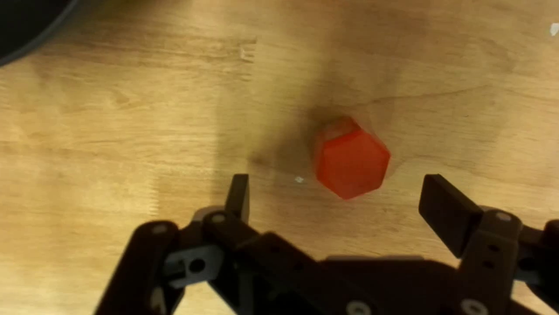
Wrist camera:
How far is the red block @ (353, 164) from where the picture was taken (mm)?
160 mm

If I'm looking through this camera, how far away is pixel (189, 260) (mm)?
111 mm

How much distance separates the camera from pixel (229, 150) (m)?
0.189 m

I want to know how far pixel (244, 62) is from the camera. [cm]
17.0 cm

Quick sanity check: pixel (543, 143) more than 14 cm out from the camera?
Yep

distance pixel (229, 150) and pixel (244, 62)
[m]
0.051 m

